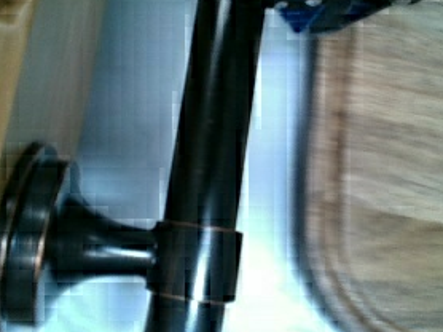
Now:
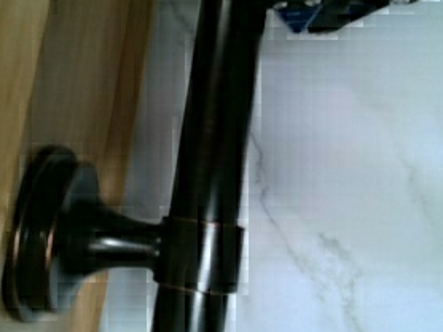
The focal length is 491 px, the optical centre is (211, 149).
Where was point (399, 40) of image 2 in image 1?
out of view
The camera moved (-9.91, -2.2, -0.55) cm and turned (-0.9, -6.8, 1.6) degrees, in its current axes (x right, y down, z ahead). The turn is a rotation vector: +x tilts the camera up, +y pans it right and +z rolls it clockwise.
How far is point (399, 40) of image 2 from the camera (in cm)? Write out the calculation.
Match in image 1: out of view, so can't triangulate
Depth: about 23.6 cm
